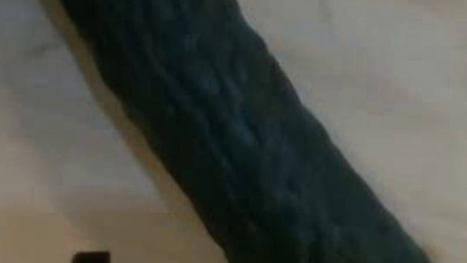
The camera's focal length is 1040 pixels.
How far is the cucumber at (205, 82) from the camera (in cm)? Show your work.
True span ≈ 3.3 cm
Endpoints: (142, 129), (262, 41)
Apparent span = √((262 - 142)² + (129 - 41)²) = 149 px
Depth = focal length × true span / apparent span = 1040 × 3.3 / 149 = 23.0 cm
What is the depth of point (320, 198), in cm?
21.9
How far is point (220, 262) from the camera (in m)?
0.247
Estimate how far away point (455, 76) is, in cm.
26.1
